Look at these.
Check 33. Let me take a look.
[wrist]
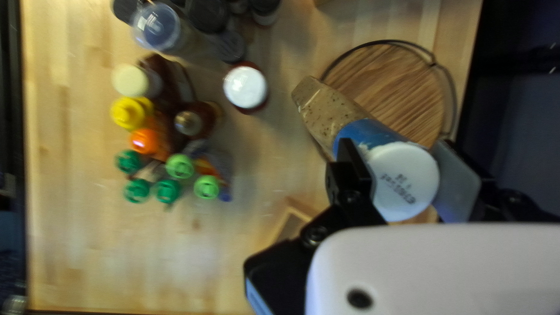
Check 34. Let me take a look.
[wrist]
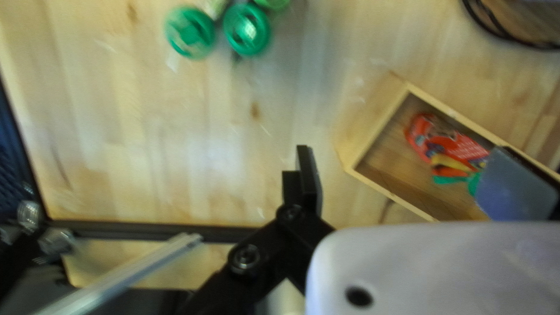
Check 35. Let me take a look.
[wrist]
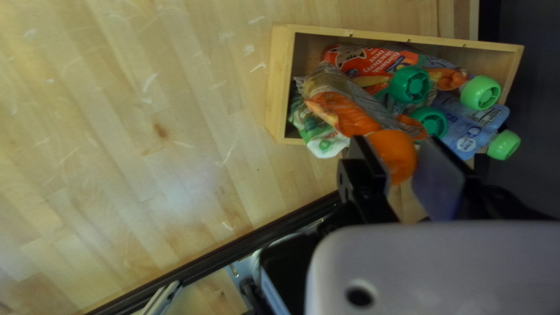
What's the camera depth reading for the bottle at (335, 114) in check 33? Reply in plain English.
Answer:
I'd say 0.211 metres.
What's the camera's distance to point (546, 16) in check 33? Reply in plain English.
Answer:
I'd estimate 0.569 metres.
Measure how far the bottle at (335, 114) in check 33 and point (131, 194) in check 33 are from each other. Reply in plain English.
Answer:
I get 0.305 metres.
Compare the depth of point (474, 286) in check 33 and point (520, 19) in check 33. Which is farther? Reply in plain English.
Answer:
Point (520, 19) in check 33 sits farther back.
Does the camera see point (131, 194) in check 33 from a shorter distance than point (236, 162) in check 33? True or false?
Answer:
True
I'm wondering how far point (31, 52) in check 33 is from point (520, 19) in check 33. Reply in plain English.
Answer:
My estimate is 0.919 metres.
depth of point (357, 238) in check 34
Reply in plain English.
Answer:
Close to 0.089 metres.
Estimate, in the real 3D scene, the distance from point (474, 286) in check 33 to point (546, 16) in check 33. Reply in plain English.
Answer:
Approximately 0.738 metres.
